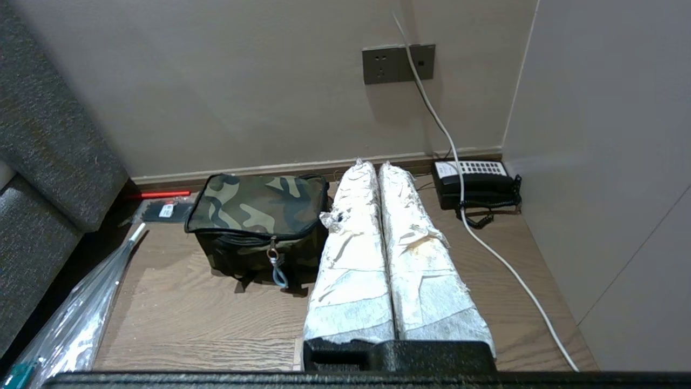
i need the depth for the bag seen at column 256, row 213
Approximately 80.3 centimeters
Could you tell me how far apart the bag seen at column 256, row 213 and the spot at column 29, row 112 really are?
Approximately 53.0 centimeters
Compute the depth of the spot at column 325, row 29 in camera coordinates.
Approximately 80.0 centimeters
I want the depth gap: how far behind the spot at column 603, row 286 is the spot at column 63, row 165?
Approximately 18.7 centimeters
What's the z-distance of the spot at column 29, row 112 from the camera?
Approximately 74.9 centimeters
Tell me the distance from the viewpoint to the spot at column 552, row 172.
Approximately 78.2 centimeters
